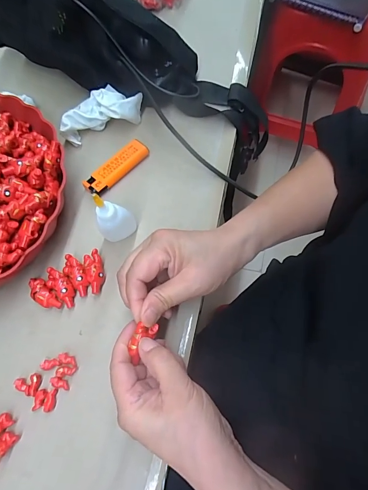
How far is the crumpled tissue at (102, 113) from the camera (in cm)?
37.5
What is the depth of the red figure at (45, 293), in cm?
31.0
